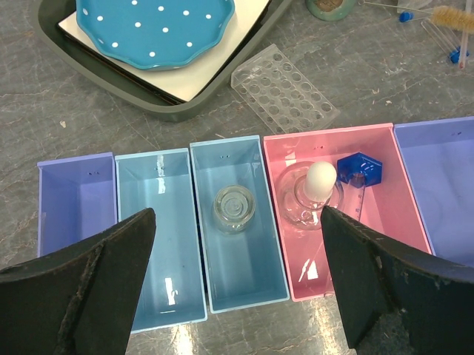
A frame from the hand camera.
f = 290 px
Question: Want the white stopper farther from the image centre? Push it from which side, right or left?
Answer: Left

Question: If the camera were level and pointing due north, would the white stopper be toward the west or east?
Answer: East

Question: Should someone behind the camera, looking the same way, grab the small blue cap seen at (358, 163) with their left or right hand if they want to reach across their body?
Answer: Left

